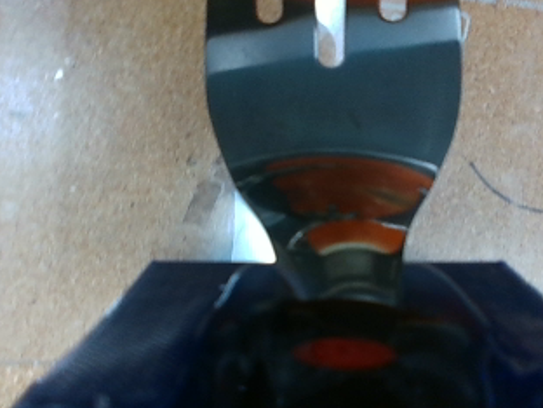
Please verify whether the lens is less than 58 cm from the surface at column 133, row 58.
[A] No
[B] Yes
[B]
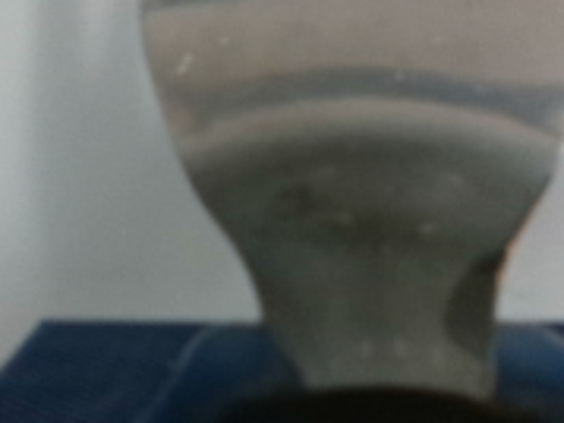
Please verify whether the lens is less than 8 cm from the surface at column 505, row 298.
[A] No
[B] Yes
[A]
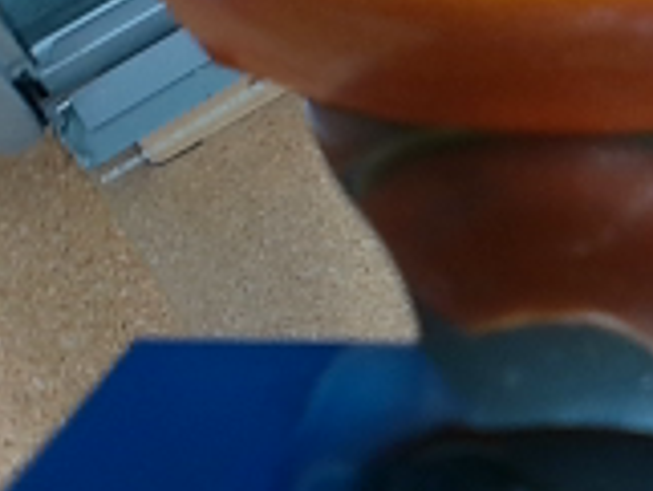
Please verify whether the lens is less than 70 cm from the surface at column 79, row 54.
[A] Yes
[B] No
[A]
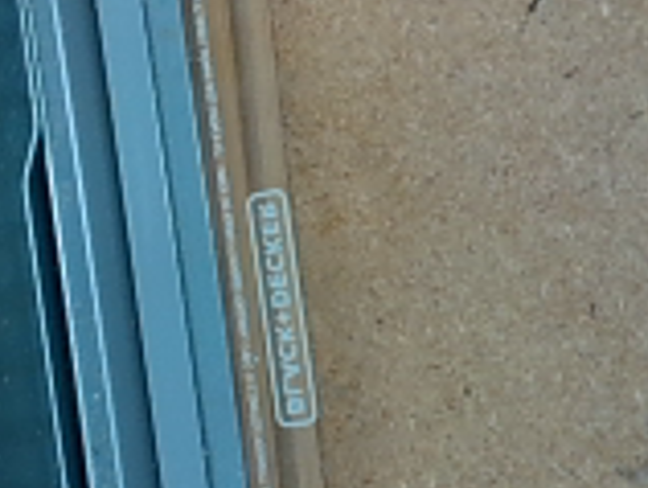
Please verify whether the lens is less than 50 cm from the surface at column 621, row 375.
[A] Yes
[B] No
[A]
